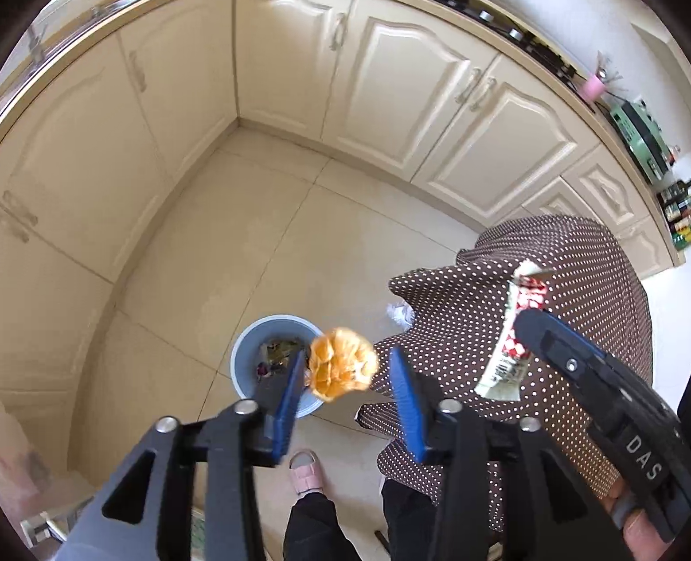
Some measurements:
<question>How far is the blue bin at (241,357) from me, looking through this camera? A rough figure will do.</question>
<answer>0.62 m.</answer>
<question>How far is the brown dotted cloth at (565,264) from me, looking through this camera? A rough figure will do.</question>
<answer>0.27 m.</answer>
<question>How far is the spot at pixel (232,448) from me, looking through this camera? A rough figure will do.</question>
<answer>0.06 m.</answer>
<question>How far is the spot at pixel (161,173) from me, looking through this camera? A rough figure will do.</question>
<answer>0.71 m.</answer>
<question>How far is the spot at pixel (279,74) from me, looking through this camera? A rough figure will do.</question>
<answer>0.74 m.</answer>
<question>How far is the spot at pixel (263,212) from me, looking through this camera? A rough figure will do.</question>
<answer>0.96 m.</answer>
